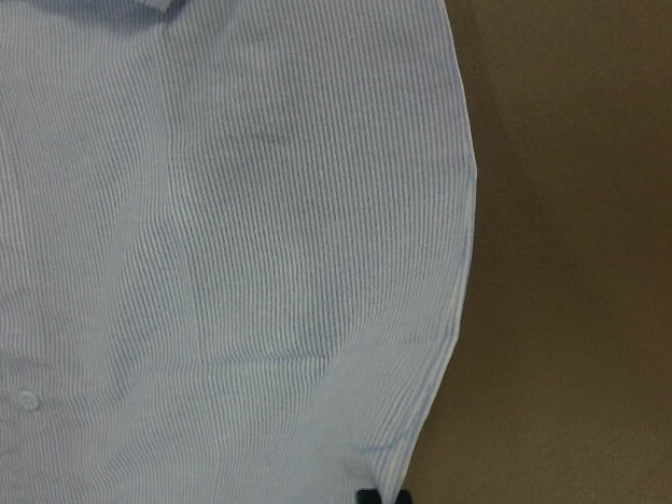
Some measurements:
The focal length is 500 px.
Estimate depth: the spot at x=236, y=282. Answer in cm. approx. 26.1 cm
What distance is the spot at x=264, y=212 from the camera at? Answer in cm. approx. 25.5 cm
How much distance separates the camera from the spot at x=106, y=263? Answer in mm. approx. 273 mm
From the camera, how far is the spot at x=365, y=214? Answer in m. approx. 0.247 m
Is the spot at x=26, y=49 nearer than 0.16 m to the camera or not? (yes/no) no
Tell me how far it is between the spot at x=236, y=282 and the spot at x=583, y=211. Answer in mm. approx. 172 mm
